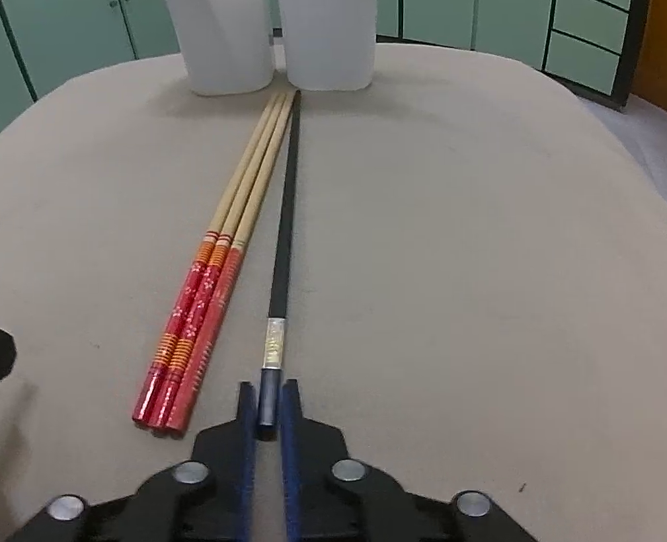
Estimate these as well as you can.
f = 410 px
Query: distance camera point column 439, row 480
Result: It's about 10.7 centimetres away.
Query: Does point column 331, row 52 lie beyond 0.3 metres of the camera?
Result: no
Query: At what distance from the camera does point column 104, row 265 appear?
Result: The depth is 16.4 centimetres.
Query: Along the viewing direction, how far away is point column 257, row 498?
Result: I'd estimate 10.3 centimetres.
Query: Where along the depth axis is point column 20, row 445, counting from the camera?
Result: 10.4 centimetres from the camera.
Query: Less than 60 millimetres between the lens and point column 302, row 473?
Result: no
